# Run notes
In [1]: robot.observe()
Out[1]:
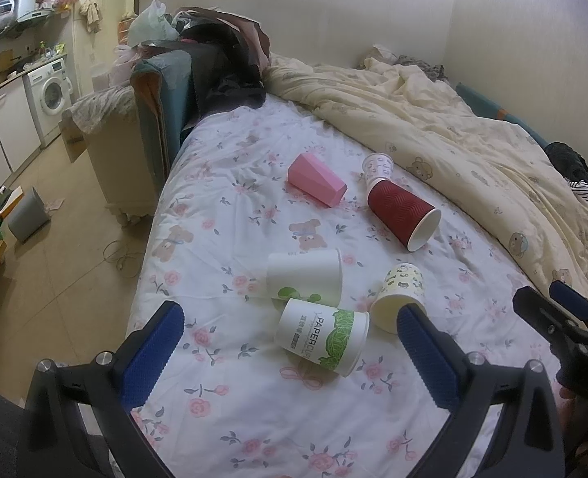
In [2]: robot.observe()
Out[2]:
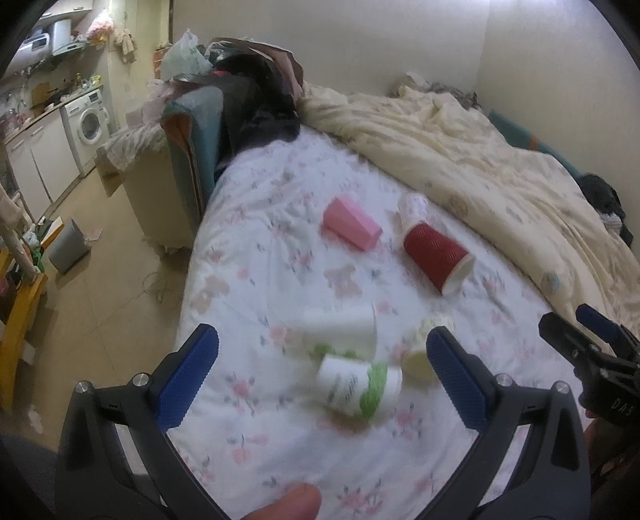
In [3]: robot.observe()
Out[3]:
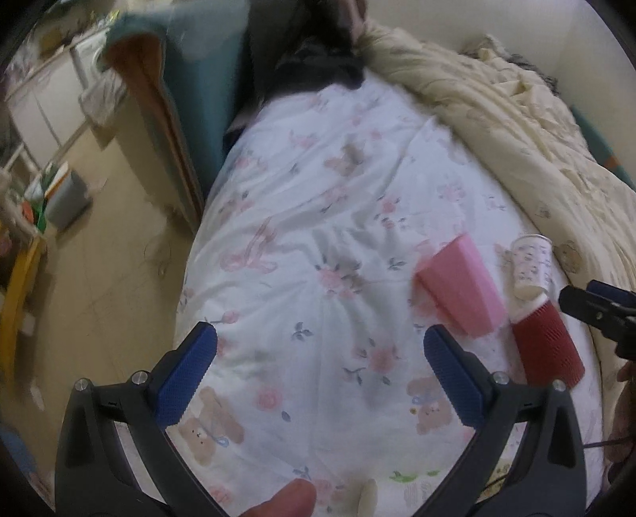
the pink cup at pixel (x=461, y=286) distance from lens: 19.7 cm.
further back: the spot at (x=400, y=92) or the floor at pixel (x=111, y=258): The floor at pixel (x=111, y=258).
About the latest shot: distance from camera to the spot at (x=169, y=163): 22.5 cm.
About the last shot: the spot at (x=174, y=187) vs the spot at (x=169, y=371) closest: The spot at (x=169, y=371).
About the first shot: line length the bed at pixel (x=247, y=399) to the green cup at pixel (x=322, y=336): 10.0 cm.
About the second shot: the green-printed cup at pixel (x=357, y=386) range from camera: 21.5 cm.
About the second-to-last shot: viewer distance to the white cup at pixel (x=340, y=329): 26.1 cm.
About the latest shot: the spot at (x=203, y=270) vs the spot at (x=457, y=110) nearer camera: The spot at (x=203, y=270).
